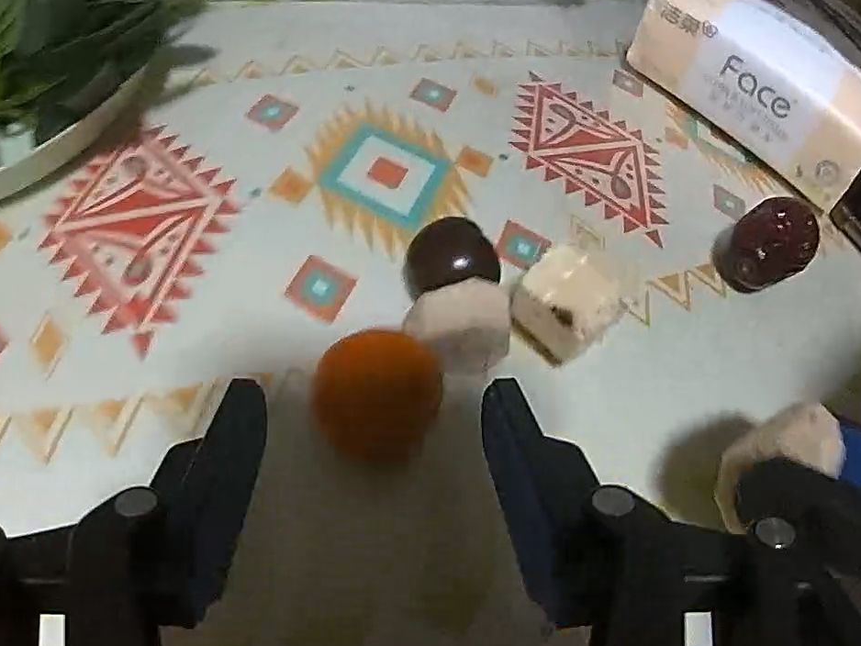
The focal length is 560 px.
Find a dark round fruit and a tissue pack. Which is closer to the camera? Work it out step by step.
Dark round fruit: at (448, 250), depth ≈ 15.7 cm
Tissue pack: at (769, 81), depth ≈ 21.0 cm
Depths: 15.7 < 21.0
Closer: dark round fruit
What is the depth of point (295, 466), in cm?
13.6
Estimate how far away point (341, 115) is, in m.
0.226
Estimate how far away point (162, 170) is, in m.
0.198
